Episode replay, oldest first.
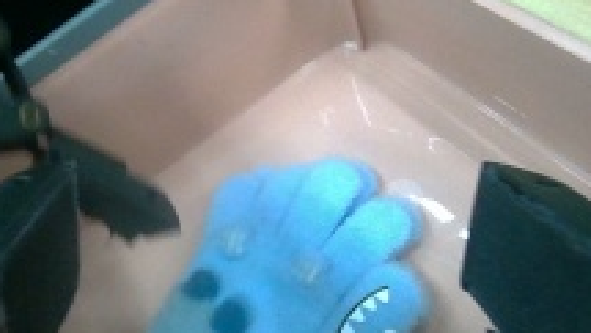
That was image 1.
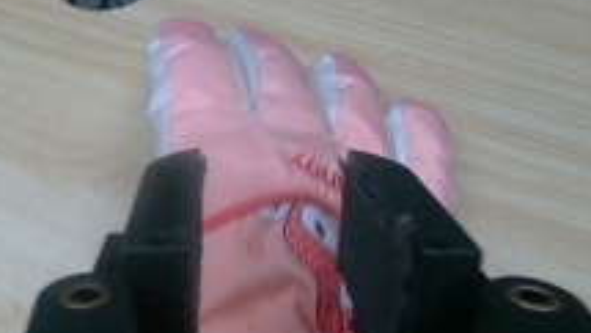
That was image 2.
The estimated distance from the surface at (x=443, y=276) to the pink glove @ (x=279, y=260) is 3.2 inches.
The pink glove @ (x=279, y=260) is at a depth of 6.0 inches.
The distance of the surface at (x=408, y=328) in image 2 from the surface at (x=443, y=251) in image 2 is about 0.4 inches.
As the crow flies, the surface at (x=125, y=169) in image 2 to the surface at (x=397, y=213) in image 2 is 6.2 inches.
